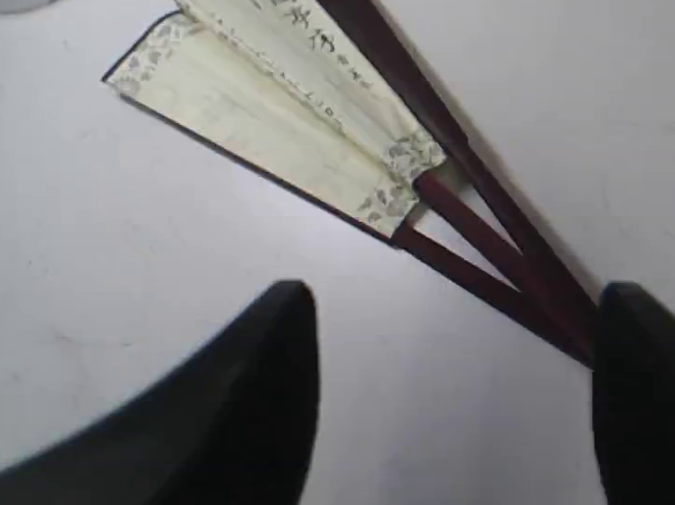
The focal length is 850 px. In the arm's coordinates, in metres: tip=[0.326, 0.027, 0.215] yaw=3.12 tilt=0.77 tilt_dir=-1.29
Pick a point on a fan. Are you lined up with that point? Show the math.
Fan: pixel (289, 94)
Going straight down, the gripper lands at: (615, 433)
Offset right in the picture ≈ -0.156 m
Offset up in the picture ≈ 0.166 m
Picture right, in the arm's axes = (cos(yaw), sin(yaw)) = (cos(3.12), sin(3.12)) = (-1.000, 0.022)
Picture up, in the arm's axes = (-sin(yaw), cos(yaw)) = (-0.022, -1.000)
Move = offset right × picture right + offset up × picture up = -0.156 × (-1.000, 0.022) + 0.166 × (-0.022, -1.000) = (0.152, -0.169) m
New position = tip + move = (0.326, 0.027) + (0.152, -0.169) = (0.478, -0.142) m
Distance to move = √(0.152² + (-0.169)²) = 0.227 m
Lined up (within 0.02 m)? 0.227 ≥ 0.02, so no
